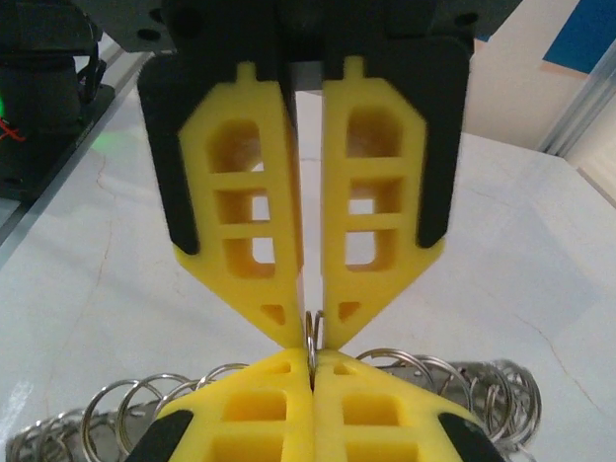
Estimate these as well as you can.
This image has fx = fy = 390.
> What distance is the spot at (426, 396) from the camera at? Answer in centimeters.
6.9 centimeters
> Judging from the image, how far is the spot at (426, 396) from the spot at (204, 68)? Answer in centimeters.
7.1 centimeters
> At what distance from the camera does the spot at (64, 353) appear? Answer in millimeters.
214 millimeters
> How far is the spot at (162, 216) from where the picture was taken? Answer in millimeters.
313 millimeters
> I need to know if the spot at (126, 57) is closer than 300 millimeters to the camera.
Nope
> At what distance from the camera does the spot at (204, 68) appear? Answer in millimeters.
70 millimeters
